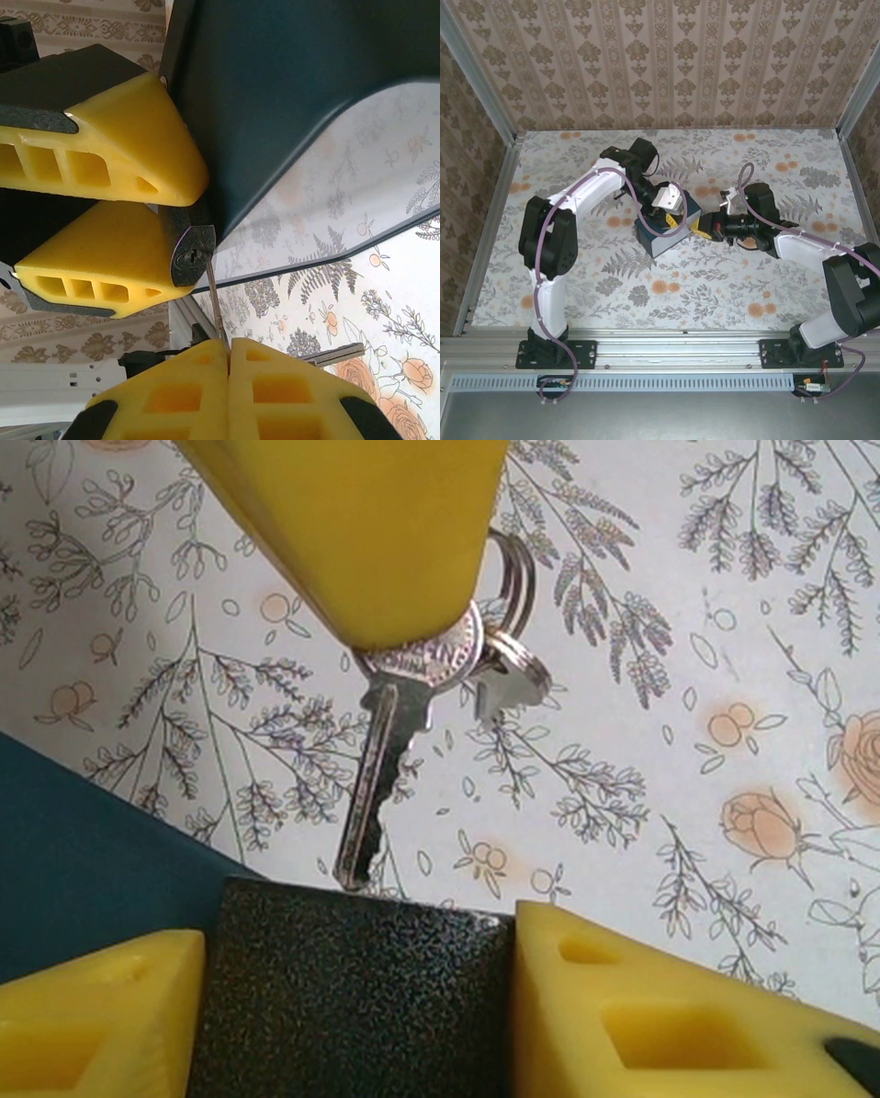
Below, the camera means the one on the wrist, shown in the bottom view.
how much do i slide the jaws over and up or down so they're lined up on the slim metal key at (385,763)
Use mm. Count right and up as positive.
5, 12

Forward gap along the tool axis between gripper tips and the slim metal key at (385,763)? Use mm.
22

